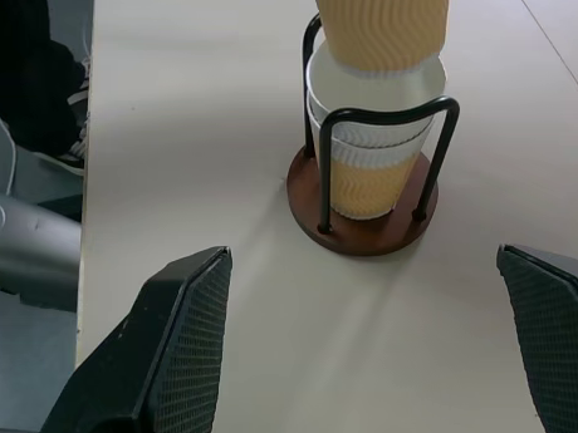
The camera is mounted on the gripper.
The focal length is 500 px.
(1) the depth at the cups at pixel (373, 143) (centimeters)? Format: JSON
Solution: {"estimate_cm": 25.0}
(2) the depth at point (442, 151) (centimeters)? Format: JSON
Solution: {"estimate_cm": 27.3}
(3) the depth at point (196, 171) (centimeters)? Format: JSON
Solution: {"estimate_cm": 37.4}
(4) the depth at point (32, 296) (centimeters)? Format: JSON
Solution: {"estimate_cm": 54.2}
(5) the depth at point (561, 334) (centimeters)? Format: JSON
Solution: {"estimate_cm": 7.7}
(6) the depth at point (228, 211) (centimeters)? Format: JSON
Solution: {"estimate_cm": 35.6}
